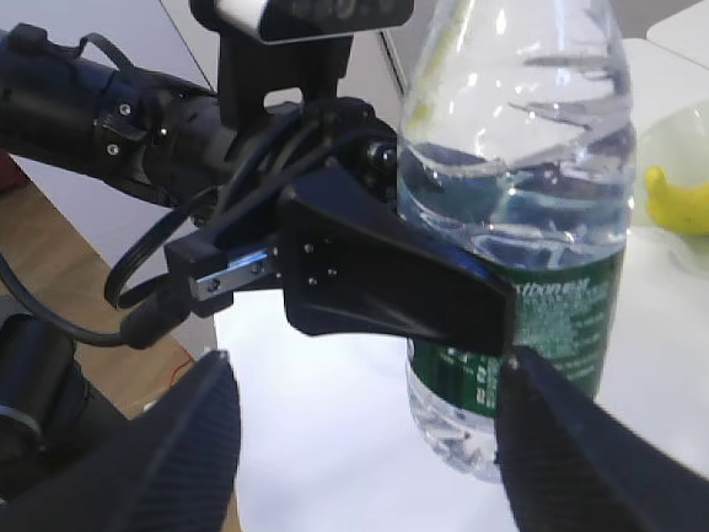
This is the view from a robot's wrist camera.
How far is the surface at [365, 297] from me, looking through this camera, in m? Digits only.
0.183
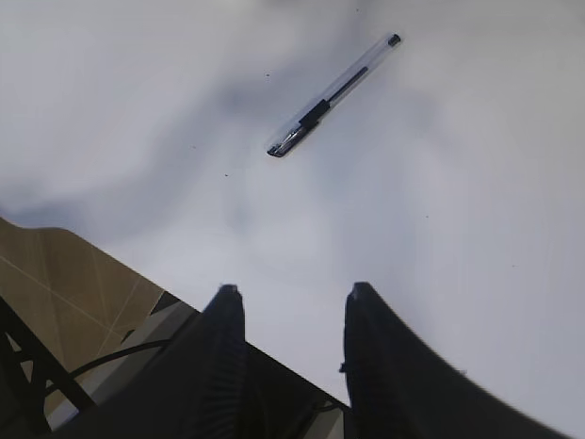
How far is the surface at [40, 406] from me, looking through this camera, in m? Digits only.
0.495
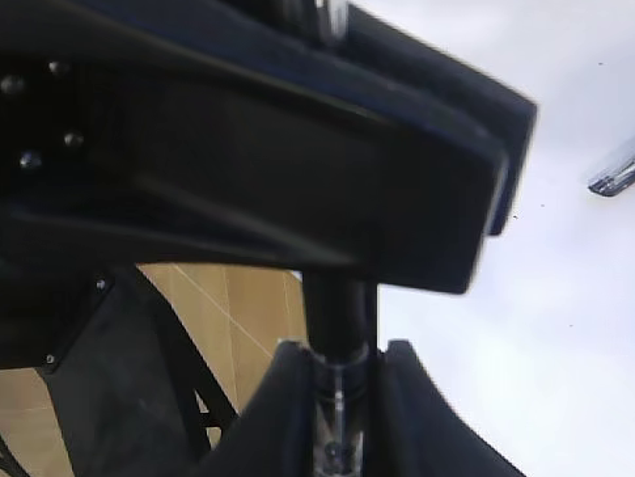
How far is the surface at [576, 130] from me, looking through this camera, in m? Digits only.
0.366
